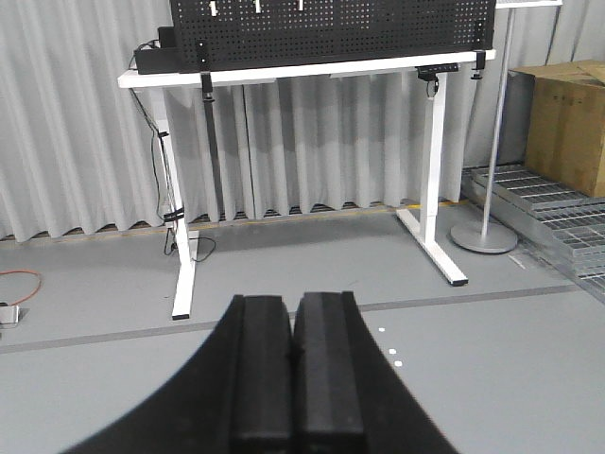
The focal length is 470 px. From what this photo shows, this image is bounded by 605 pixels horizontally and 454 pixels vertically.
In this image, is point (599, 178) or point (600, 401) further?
point (599, 178)

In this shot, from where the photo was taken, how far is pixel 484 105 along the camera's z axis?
7.965ft

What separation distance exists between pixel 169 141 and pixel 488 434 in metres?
1.341

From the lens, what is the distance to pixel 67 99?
81.58 inches

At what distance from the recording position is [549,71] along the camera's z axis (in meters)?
2.198

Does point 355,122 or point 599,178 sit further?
point 355,122

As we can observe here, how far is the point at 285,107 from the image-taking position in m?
2.170

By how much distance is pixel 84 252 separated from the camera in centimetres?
215.6

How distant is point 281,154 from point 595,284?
1371 mm

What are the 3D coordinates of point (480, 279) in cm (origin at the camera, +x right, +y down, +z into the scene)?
(72.0, 27.7, 178.4)

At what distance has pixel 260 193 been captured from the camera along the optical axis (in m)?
2.283

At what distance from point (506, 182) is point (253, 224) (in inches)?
47.82

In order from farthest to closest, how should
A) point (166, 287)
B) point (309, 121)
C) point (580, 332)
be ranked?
point (309, 121) → point (166, 287) → point (580, 332)

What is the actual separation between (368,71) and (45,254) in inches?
65.23

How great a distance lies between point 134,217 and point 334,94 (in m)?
1.148

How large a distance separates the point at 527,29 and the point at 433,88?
3.159 feet

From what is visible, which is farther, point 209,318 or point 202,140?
point 202,140

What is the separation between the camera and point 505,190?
2103mm

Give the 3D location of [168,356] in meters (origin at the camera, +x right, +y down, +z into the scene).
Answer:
(-0.385, 0.468, 1.467)

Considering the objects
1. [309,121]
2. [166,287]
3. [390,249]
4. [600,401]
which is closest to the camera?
[600,401]

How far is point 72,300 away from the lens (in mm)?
1795

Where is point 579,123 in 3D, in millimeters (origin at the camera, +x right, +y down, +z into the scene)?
(1188, -344, 1934)

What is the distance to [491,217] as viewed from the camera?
7.368ft
